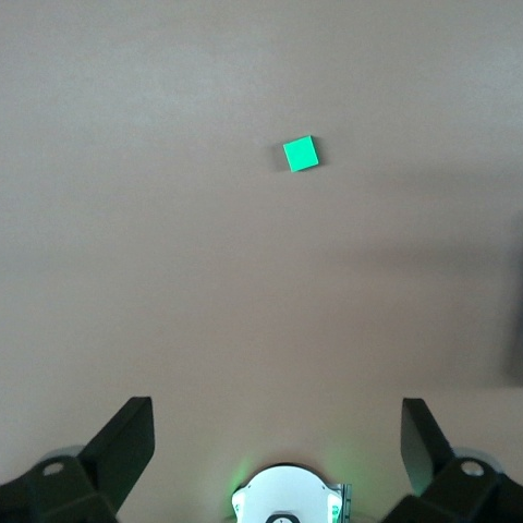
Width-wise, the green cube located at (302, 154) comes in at 38 mm.
